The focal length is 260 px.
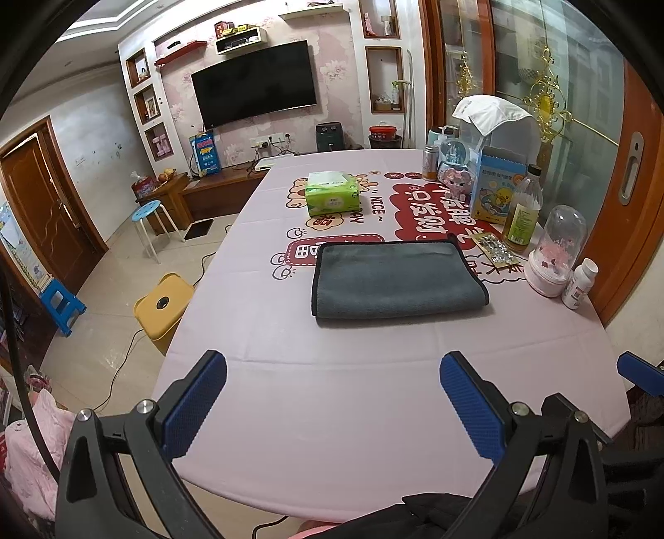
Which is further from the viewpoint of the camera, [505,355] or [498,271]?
[498,271]

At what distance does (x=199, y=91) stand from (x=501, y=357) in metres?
2.744

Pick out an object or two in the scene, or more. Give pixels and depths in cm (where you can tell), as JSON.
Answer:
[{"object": "white pill bottle", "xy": [579, 284]}, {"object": "grey towel", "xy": [399, 279], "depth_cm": 44.3}, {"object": "pink table", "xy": [333, 374], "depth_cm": 34.9}, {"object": "green tissue pack", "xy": [330, 194], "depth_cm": 60.5}, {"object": "yellow stool", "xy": [163, 306], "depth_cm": 91.1}, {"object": "blister pack", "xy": [496, 248], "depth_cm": 48.0}]

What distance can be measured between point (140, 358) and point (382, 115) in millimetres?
2593

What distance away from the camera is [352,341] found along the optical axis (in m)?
0.383

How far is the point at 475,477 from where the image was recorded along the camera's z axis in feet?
0.684

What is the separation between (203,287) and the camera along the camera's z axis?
1.667 feet

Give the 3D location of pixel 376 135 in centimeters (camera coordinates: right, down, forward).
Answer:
(34.6, -111.0, 170.9)

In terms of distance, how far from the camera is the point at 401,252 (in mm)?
495

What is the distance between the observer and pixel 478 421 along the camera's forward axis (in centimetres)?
7.2

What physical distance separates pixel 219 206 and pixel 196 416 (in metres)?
2.505

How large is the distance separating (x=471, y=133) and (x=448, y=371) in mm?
825

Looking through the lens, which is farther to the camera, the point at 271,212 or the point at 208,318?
the point at 271,212

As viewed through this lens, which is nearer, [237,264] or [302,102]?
[237,264]

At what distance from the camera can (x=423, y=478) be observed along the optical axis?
0.744ft

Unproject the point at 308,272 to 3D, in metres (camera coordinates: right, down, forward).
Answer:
(-0.045, -0.016, 0.502)

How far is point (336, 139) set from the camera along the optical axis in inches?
73.43

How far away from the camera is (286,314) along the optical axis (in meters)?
0.435
